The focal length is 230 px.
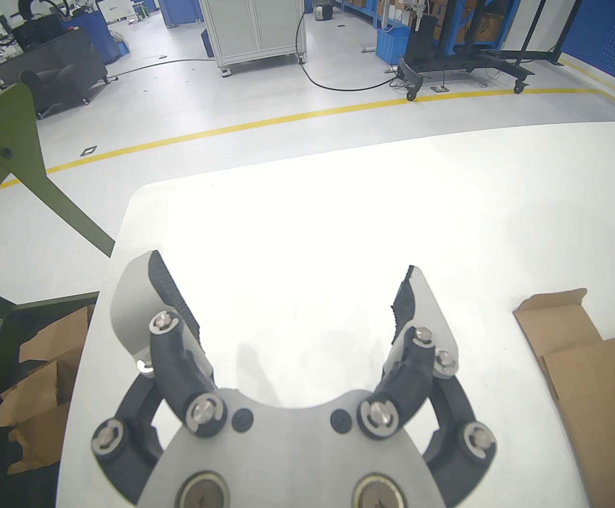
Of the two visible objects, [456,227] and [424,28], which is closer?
[456,227]

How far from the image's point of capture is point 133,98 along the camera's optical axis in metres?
2.434

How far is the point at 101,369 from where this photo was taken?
193 millimetres

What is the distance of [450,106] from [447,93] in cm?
23.8

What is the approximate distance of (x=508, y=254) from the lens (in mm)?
256

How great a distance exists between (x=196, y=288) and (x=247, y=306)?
0.062m

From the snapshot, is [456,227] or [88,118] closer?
[456,227]

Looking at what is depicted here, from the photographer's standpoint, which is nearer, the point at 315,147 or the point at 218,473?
the point at 218,473

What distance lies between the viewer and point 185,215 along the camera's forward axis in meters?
0.303

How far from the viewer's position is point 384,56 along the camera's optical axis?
2.444 m

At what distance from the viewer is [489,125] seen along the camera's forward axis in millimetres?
1580

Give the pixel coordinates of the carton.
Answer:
(568, 351)

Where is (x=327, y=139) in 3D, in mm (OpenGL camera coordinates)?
(142, 793, -1602)

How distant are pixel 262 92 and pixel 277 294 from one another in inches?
99.15

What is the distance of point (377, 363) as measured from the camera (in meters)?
0.198

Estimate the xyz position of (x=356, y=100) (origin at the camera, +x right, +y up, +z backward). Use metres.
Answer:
(0.413, 1.281, -1.921)

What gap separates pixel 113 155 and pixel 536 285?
2.498 meters

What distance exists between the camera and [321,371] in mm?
195
